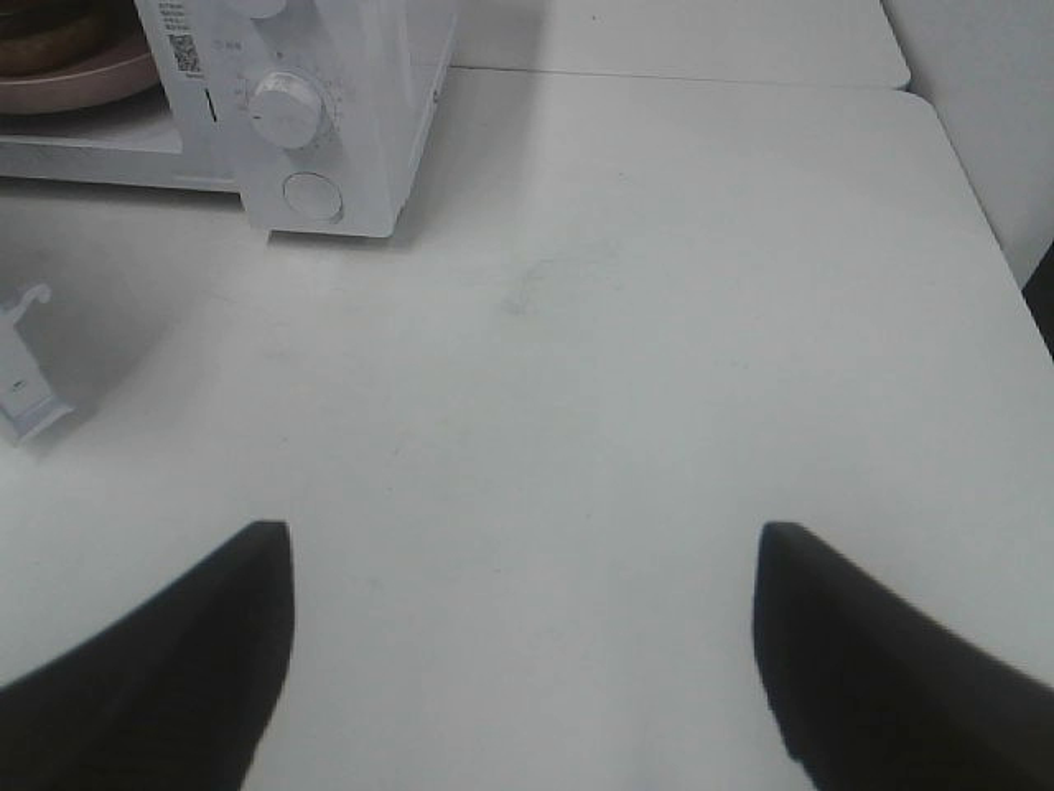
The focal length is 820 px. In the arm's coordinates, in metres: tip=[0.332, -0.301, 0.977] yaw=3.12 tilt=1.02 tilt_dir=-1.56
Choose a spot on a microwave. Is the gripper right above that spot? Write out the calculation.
Microwave: pixel (354, 99)
Going straight down, the gripper lands: below the picture
Error right in the picture ≈ -0.095 m
Error up in the picture ≈ 0.343 m
Picture right, in the arm's axes = (cos(yaw), sin(yaw)) = (cos(3.12), sin(3.12)) = (-1.000, 0.022)
Picture up, in the arm's axes = (-sin(yaw), cos(yaw)) = (-0.022, -1.000)
Move = error right × picture right + error up × picture up = -0.095 × (-1.000, 0.022) + 0.343 × (-0.022, -1.000) = (0.087, -0.345) m
New position = tip + move = (0.332, -0.301) + (0.087, -0.345) = (0.419, -0.646) m
Length of the move = √(0.087² + (-0.345)²) = 0.356 m
Lined up (within 0.02 m)? 0.356 ≥ 0.02, so no
